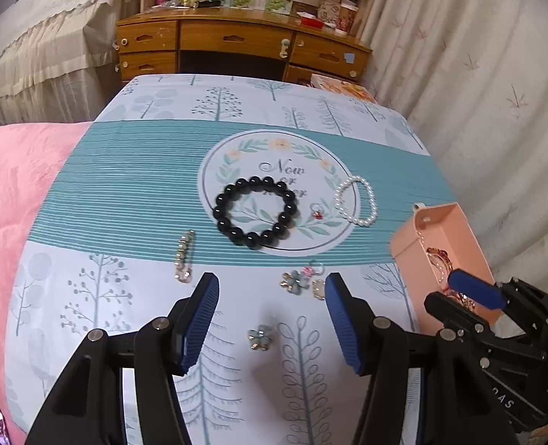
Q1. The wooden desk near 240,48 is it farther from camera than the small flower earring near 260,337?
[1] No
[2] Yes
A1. 2

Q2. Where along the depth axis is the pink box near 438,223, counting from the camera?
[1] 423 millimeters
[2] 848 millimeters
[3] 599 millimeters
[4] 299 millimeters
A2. 4

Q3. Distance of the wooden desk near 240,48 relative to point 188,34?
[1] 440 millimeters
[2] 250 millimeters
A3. 2

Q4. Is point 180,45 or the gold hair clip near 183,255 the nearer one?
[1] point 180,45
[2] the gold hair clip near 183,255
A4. 2

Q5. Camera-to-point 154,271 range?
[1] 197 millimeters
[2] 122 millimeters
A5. 1

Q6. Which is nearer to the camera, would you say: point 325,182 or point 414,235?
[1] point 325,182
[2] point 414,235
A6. 2

